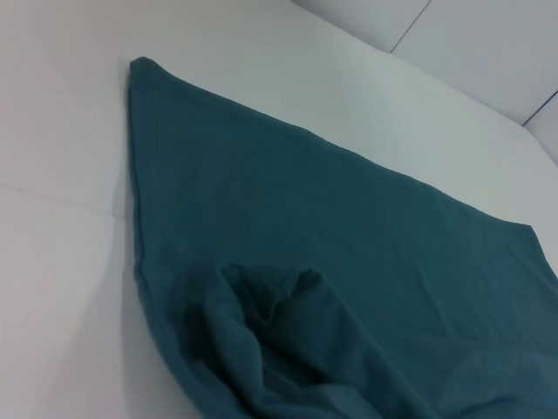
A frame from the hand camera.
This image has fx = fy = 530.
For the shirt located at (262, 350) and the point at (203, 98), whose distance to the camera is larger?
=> It's the point at (203, 98).
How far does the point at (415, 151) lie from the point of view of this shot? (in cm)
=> Its depth is about 66.7 cm.
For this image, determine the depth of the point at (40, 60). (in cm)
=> The camera is 38.7 cm from the point at (40, 60).
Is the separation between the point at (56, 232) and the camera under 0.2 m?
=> no
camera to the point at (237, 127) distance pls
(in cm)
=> It's roughly 46.9 cm from the lens.
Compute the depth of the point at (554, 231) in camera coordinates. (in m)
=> The camera is 0.749 m from the point at (554, 231).
